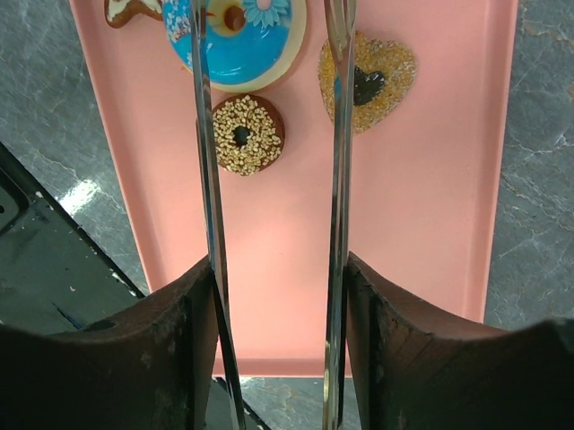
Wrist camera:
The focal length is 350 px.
Operator: Does the direction the gripper faces take it within 0.026 m of the blue iced donut at (235, 40)? (Y/N)
Robot: N
Operator: Does the direction the gripper faces take it within 0.01 m of the sesame donut at (242, 135)? (Y/N)
Robot: N
Operator: Does the direction the gripper faces take it within 0.028 m of the heart cookie? (Y/N)
Robot: N
Operator: How far forward is the heart cookie, measured from the fingertips along where the gripper points?
Robot: 0.087 m ahead.
Operator: What distance along the pointing axis separates the jaws from the sesame donut at (242, 135)?
Robot: About 0.076 m.
Operator: What is the forward (approach-axis) distance from the jaw tips to the blue iced donut at (235, 40)?
Robot: Around 0.086 m to go.
